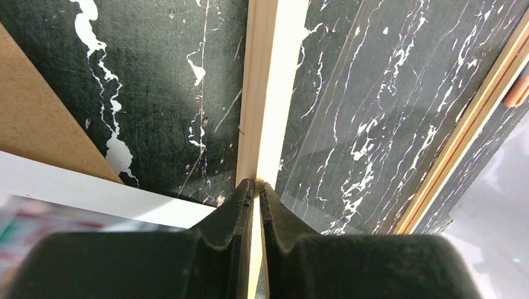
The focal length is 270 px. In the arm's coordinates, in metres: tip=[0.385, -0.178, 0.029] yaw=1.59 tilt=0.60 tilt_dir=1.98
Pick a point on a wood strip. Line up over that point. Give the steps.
Wood strip: at (511, 61)
Going straight down, the gripper lands at: (243, 170)
Gap right in the image ~ 0.357 m
Gap up in the image ~ -0.002 m
Image right, in the arm's axes = (cos(yaw), sin(yaw)) = (cos(1.59), sin(1.59)) = (-0.019, 1.000)
Image up, in the arm's axes = (-sin(yaw), cos(yaw)) = (-1.000, -0.019)
Move = gap right * image right + gap up * image up = 0.357 * (-0.019, 1.000) + (-0.002) * (-1.000, -0.019) = (-0.005, 0.357) m
New position = tip + move = (0.385, -0.178) + (-0.005, 0.357) = (0.380, 0.179) m
Distance to move = sqrt((-0.005)**2 + 0.357**2) = 0.357 m
Lined up before the move (within 0.02 m)? 0.357 >= 0.02, so no
